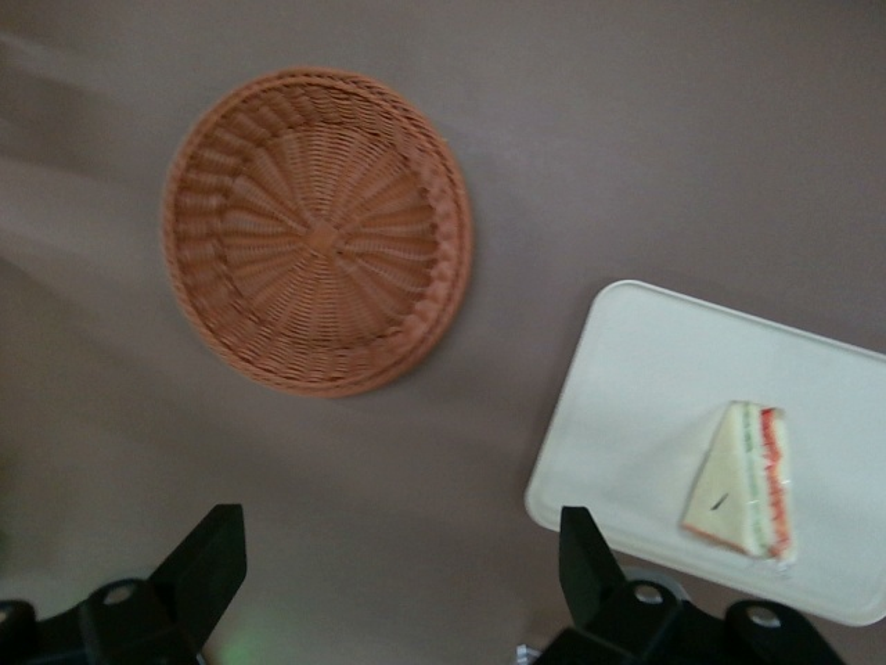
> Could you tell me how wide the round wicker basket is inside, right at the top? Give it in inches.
about 10.8 inches
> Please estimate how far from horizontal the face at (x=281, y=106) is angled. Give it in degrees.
about 60°
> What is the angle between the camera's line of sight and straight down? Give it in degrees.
about 11°
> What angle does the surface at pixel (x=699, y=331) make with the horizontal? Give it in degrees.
about 0°
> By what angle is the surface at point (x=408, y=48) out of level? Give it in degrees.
about 0°
